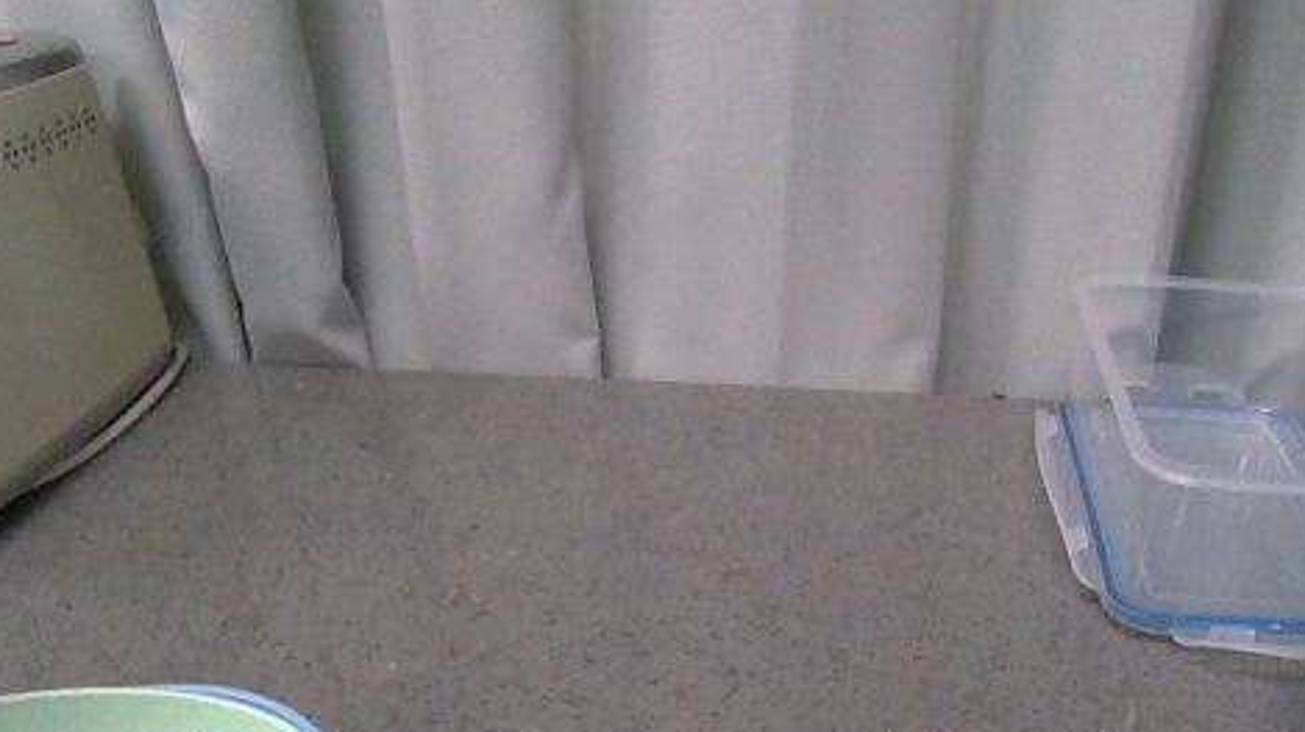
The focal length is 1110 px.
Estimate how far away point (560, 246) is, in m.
0.612
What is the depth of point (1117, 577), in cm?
46.3
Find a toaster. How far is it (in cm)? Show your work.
Location: (29, 310)
Endpoints: (38, 34), (38, 482)
Apparent size = 482 − 34 = 448 px
Actual size ≈ 22.2 cm
Distance from the camera = focal length × actual size ÷ apparent size = 1110 × 22.2 ÷ 448 = 55.0 cm
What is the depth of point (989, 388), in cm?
66.2
